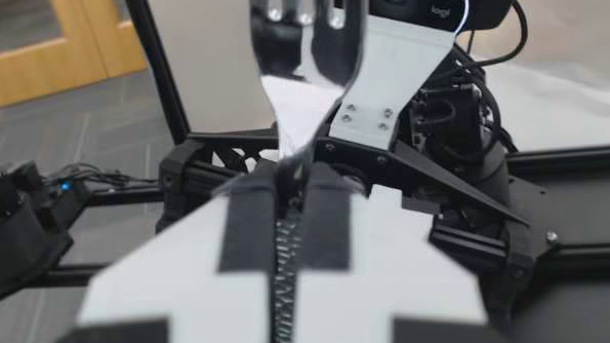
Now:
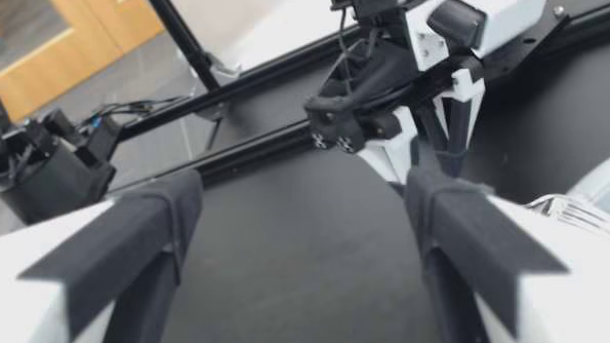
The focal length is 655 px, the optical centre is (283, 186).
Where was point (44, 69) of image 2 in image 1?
[25, 68]
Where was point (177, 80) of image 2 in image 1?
[155, 121]
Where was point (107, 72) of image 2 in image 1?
[87, 89]
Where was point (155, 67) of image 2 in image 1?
[136, 99]
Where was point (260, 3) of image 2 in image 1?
[265, 116]
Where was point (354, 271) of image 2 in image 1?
out of view
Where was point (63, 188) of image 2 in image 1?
[13, 250]
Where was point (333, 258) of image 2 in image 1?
out of view
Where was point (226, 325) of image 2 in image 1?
out of view
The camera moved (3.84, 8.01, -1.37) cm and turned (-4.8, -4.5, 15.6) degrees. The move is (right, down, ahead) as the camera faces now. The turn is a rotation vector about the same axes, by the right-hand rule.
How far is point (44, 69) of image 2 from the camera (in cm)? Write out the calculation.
Same point in image 1: (25, 68)
Lens distortion: small
Without the rotation = (25, 68) rotated by (4.8, 4.5, -15.6) degrees = (50, 82)
Parallax in y = 82 − 69 = 13 px
Pixels from centre = 82 − 186 = -104 px
Depth = (focal length × move down − pixels from centre × move ahead) / parallax = (655 × 8.01 − (-104) × (-1.37)) / 13 = (5246.55 − 142.48) / 13 = 5104.07 / 13 = 392.6 cm
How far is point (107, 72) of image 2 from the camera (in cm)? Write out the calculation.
Same point in image 1: (87, 89)
Lens distortion: small
Without the rotation = (87, 89) rotated by (4.8, 4.5, -15.6) degrees = (113, 85)
Parallax in y = 85 − 72 = 13 px
Pixels from centre = 85 − 186 = -101 px
Depth = (focal length × move down − pixels from centre × move ahead) / parallax = (655 × 8.01 − (-101) × (-1.37)) / 13 = (5246.55 − 138.37) / 13 = 5108.18 / 13 = 392.9 cm
